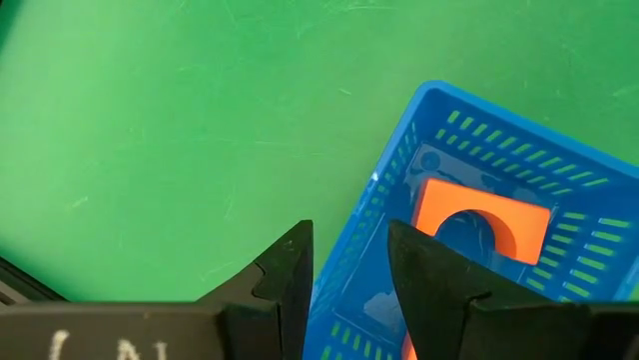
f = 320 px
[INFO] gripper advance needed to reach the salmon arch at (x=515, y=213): 4.6 centimetres.
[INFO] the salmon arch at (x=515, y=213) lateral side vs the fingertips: Right.
